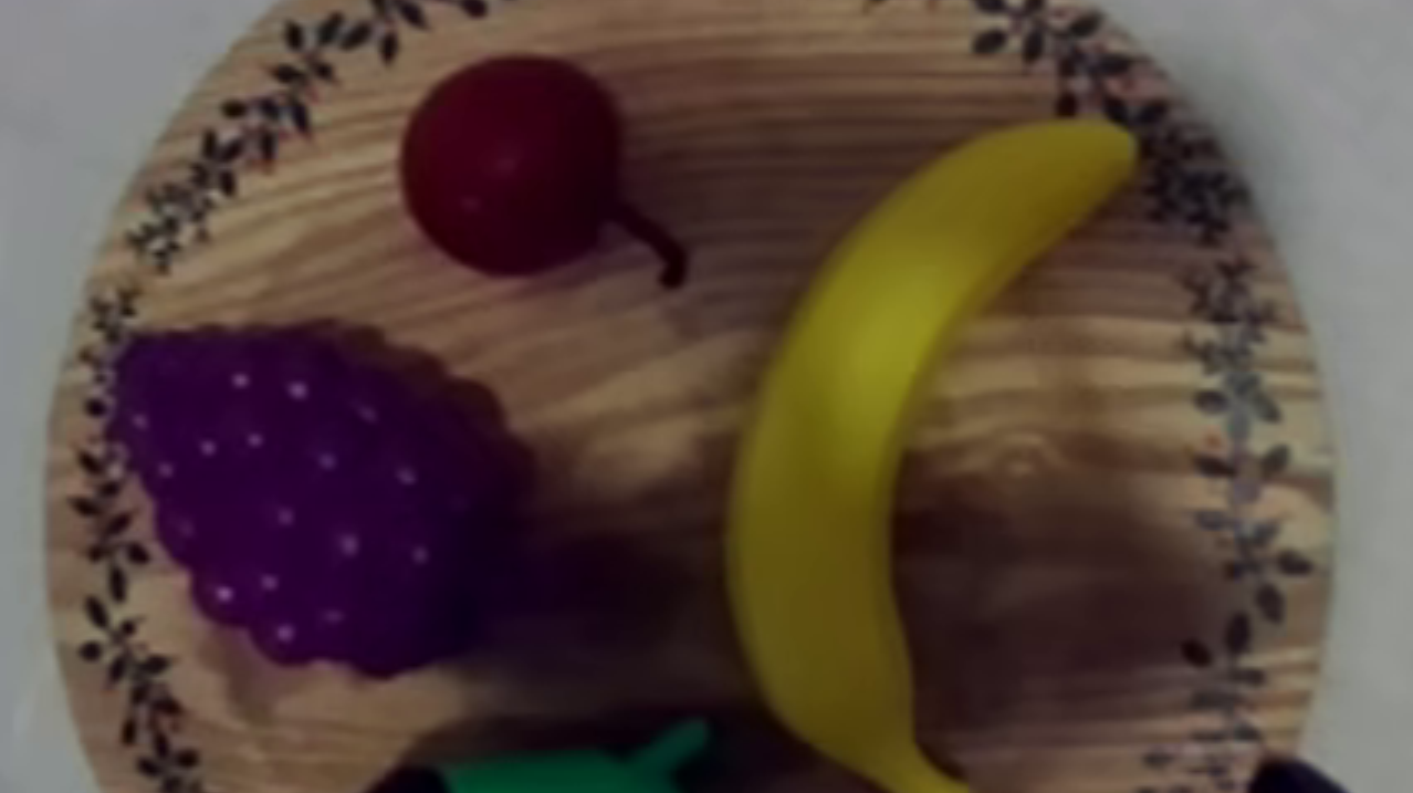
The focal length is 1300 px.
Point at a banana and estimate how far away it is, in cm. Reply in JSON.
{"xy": [1019, 184], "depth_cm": 23.8}
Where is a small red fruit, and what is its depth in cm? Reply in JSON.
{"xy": [509, 160], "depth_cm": 23.1}
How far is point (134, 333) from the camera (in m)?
0.268
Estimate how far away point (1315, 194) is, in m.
0.272
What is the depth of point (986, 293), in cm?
24.4
